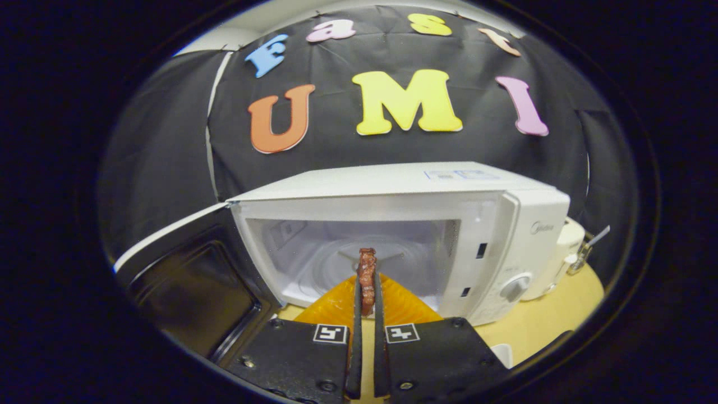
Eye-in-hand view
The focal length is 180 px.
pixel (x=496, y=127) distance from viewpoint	43.4 centimetres
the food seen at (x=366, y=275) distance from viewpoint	13.1 centimetres
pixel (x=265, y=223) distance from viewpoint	26.9 centimetres
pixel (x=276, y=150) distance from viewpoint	61.9 centimetres
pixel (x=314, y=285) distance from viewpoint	30.6 centimetres
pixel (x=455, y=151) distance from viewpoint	50.6 centimetres
